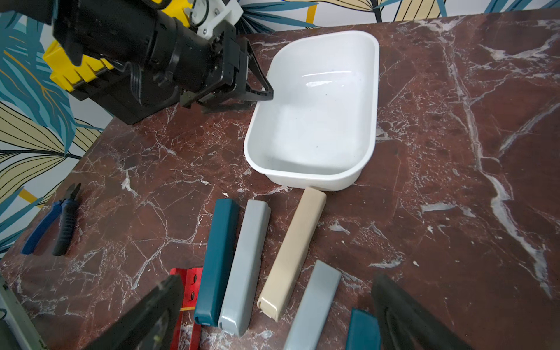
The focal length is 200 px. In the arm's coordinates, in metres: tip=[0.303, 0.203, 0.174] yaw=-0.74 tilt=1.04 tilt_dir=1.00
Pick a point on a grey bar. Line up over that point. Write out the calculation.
Grey bar: at (308, 323)
Spot straight below the gripper: (311, 295)
Offset right in the picture ~ -0.007 m
Offset up in the picture ~ -0.022 m
Picture right, in the arm's axes = (cos(yaw), sin(yaw)) = (cos(-0.74), sin(-0.74)) = (0.738, -0.674)
Picture up, in the arm's axes = (-sin(yaw), cos(yaw)) = (0.674, 0.738)
Move = offset right * picture right + offset up * picture up = -0.007 * (0.738, -0.674) + (-0.022) * (0.674, 0.738) = (-0.020, -0.012) m
New position = tip + move = (0.303, 0.203) + (-0.020, -0.012) = (0.283, 0.191) m
Distance to move = sqrt((-0.020)**2 + (-0.012)**2) = 0.023 m
Lined up already (within 0.02 m)? 0.023 >= 0.02, so no
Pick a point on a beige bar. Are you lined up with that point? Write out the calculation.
Beige bar: at (275, 294)
Spot straight below the gripper: (311, 295)
Offset right in the picture ~ -0.041 m
Offset up in the picture ~ 0.000 m
Picture right, in the arm's axes = (cos(yaw), sin(yaw)) = (cos(-0.74), sin(-0.74)) = (0.738, -0.674)
Picture up, in the arm's axes = (-sin(yaw), cos(yaw)) = (0.674, 0.738)
Move = offset right * picture right + offset up * picture up = -0.041 * (0.738, -0.674) + 0.000 * (0.674, 0.738) = (-0.030, 0.028) m
New position = tip + move = (0.303, 0.203) + (-0.030, 0.028) = (0.273, 0.231) m
Distance to move = sqrt((-0.030)**2 + 0.028**2) = 0.041 m
Lined up (within 0.02 m)? 0.041 >= 0.02, so no
